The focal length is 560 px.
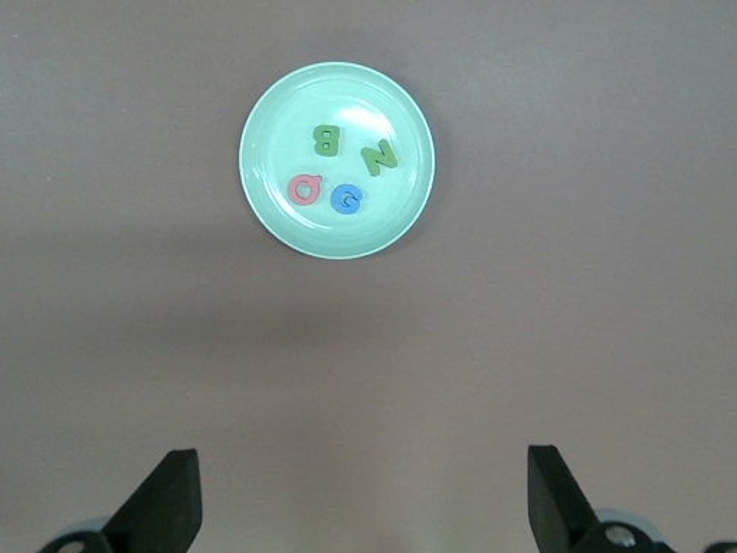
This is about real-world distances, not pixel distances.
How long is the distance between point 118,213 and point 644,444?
65.3 centimetres

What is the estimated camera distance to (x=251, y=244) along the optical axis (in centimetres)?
61.2

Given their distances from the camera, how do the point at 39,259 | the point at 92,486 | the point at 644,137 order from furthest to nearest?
1. the point at 92,486
2. the point at 39,259
3. the point at 644,137

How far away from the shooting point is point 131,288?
0.628m

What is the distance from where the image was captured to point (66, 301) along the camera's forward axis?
0.635 m

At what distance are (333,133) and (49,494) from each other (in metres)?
0.543

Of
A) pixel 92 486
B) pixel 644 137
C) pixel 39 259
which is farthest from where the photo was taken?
pixel 92 486

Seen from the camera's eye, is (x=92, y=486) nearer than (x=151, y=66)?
No

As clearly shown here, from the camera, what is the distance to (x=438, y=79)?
566mm

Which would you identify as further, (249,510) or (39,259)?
(249,510)

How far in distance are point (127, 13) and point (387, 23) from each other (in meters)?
0.264

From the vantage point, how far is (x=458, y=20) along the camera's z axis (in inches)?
21.72

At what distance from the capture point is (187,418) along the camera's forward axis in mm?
661

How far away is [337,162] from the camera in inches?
23.02

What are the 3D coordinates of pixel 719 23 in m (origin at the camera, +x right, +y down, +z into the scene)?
(0.362, -0.261, 0.541)

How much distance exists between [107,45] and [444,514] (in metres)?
0.643

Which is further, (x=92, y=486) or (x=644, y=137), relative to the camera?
(x=92, y=486)

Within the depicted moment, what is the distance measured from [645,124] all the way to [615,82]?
0.182 ft

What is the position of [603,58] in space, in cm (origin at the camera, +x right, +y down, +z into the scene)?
(24.4, -22.6, 55.4)

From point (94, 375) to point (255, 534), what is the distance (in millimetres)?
269

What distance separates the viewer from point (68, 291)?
2.073 feet

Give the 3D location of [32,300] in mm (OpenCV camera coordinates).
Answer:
(-371, 26, 636)

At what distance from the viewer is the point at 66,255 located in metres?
0.623
